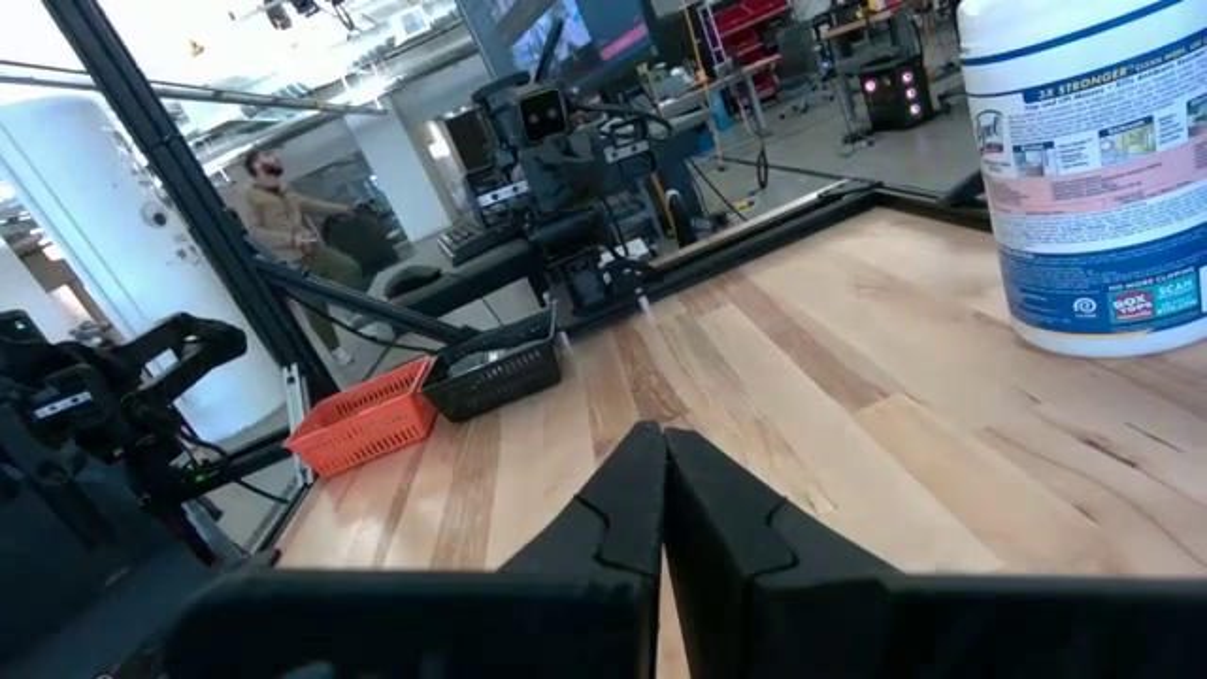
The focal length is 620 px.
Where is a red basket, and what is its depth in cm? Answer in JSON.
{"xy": [374, 417], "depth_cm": 63.3}
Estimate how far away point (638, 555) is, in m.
0.06
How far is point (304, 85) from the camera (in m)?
4.29
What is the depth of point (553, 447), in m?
0.52
